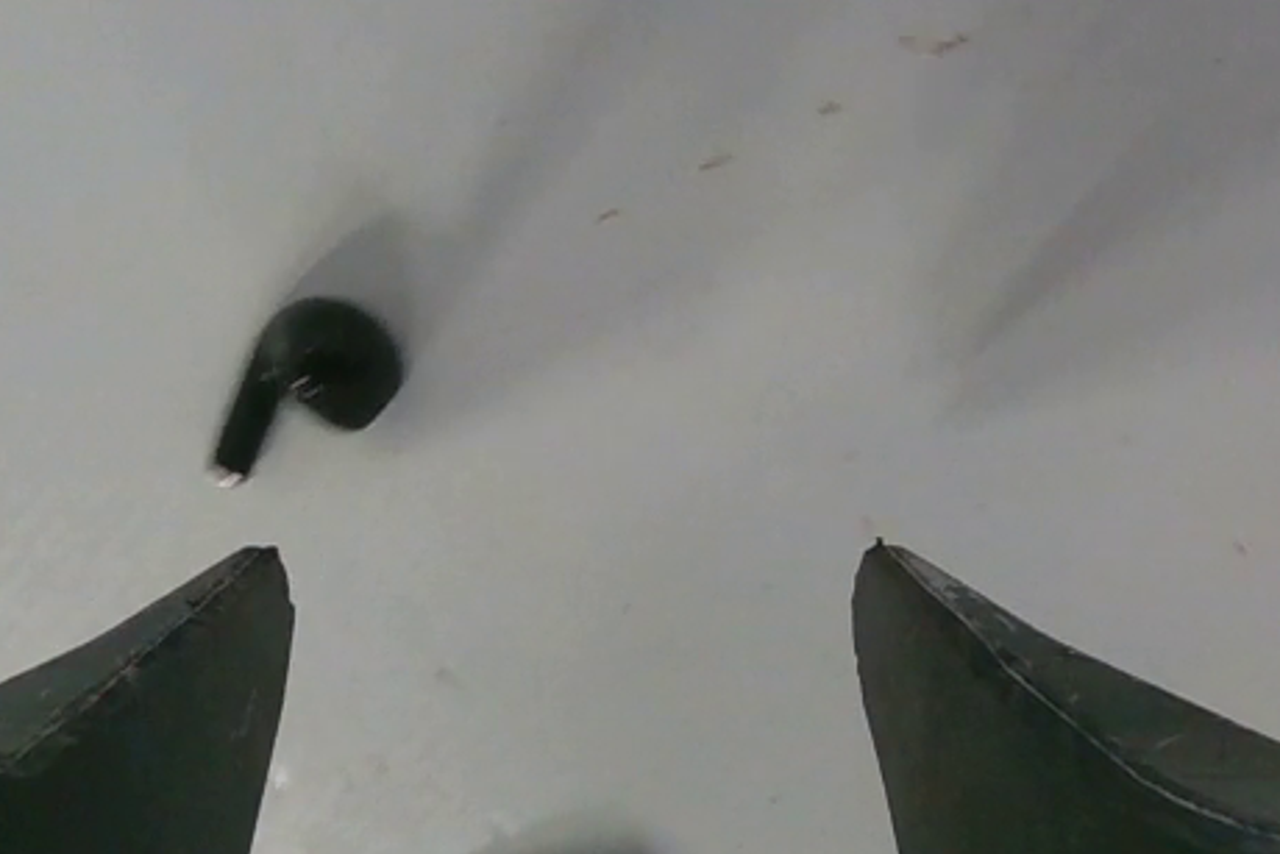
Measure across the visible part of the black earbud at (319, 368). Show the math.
Physical size ~ 2.4 cm
Edges: (229, 410), (391, 336)
Size in pixels = sqrt((391 - 229)**2 + (410 - 336)**2) = 178 px
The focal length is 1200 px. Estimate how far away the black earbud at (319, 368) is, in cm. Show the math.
Distance from the camera = focal length * physical size / size in pixels = 1200 * 2.4 / 178 = 16.2 cm
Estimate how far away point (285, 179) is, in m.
0.150
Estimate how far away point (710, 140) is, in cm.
15.0
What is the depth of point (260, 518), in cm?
16.7
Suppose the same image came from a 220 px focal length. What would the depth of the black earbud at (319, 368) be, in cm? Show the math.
Distance from the camera = focal length * physical size / size in pixels = 220 * 2.4 / 178 = 3.0 cm
